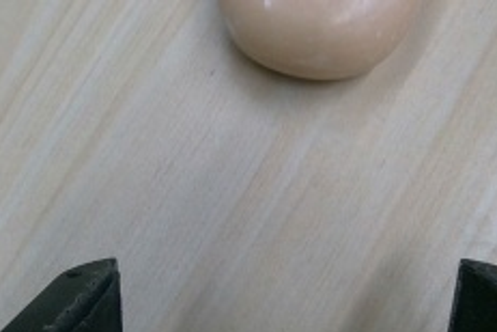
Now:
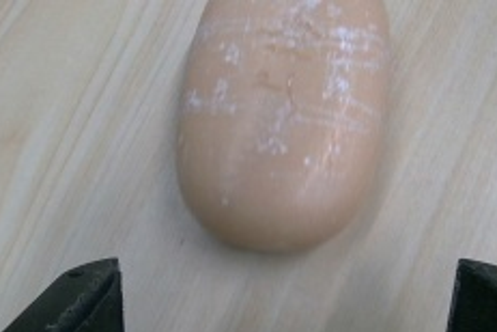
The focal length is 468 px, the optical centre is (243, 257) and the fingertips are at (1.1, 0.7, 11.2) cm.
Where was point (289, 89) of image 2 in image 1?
out of view
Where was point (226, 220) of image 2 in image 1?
[265, 27]
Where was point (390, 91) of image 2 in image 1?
out of view
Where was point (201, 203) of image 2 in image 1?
[240, 9]
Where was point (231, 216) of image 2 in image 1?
[272, 21]
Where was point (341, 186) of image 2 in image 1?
out of view
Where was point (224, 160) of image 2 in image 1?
out of view
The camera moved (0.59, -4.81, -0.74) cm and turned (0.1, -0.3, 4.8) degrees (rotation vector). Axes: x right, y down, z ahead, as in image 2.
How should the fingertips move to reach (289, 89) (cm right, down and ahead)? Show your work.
In image 1: out of view, so can't triangulate
Estimated depth ≈ 12.1 cm
Right of the camera = (x - centre x) · depth / focal length = (289 - 243) · 12.1 / 468 = 1.2 cm
Down from the camera = (y - centre y) · depth / focal length = (89 - 257) · 12.1 / 468 = -4.3 cm
From the fingertips = (right, down, depth) - fingertips = (1.2, -4.3, 12.1) - (1.1, 0.7, 11.2) = (0.1, -5.0, 0.9) cm
Is that point where the fingertips would close? no
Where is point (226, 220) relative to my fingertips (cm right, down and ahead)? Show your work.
In image 1: (265, 27)
Lens distortion: small
Without the rotation = (265, 27) rotated by (-0.1, 0.3, -4.8) degrees = (248, 27)
Shift in y = 27 - 220 = -193 px
Pixels from centre = 27 - 257 = -230 px
Depth = (focal length · move down - pixels from centre · move ahead) / shift = (468 · (-4.81) - (-230) · (-0.74)) / (-193) = (-2251.08 - 170.2) / (-193) = -2421.28 / (-193) = 12.5 cm
Right of the camera = (x - centre x) · depth / focal length = (226 - 243) · 12.5 / 468 = -0.5 cm
Down from the camera = (y - centre y) · depth / focal length = (220 - 257) · 12.5 / 468 = -1.0 cm
From the fingertips = (right, down, depth) - fingertips = (-0.5, -1.0, 12.5) - (1.1, 0.7, 11.2) = (-1.6, -1.7, 1.3) cm
Is that point where the fingertips would close? no
